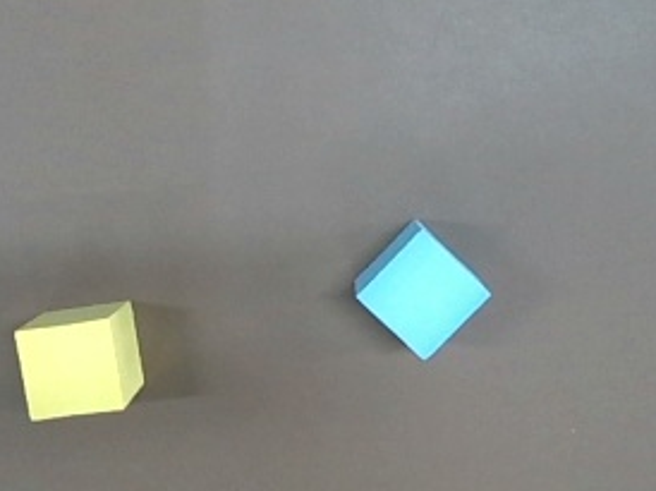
For this image, determine the depth of the yellow block. Use cm.
about 58.7 cm
How wide is the yellow block, so I know how far to open the claw? Use cm.
about 7.5 cm
